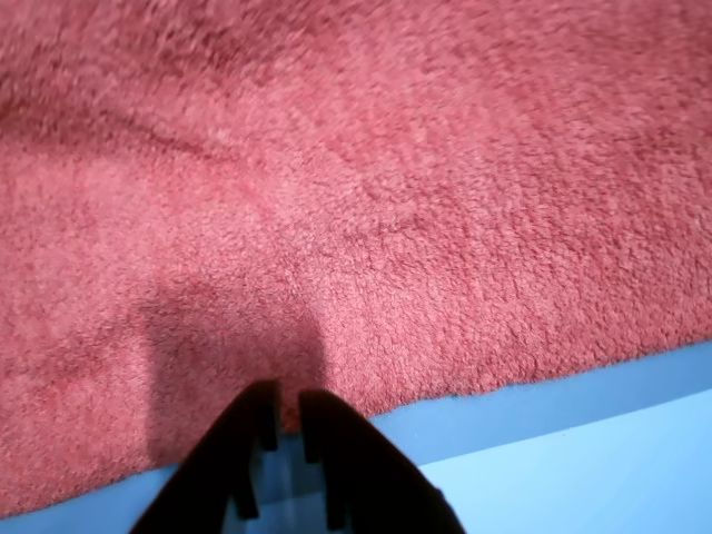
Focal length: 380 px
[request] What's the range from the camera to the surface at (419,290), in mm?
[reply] 112 millimetres
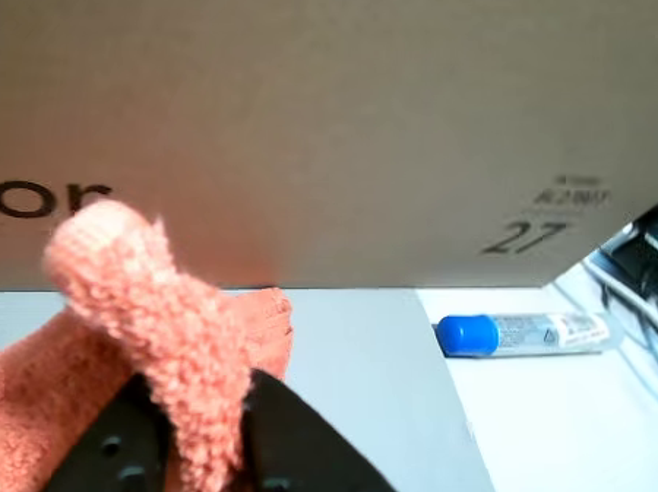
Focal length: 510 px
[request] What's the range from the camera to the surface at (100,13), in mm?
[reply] 95 millimetres
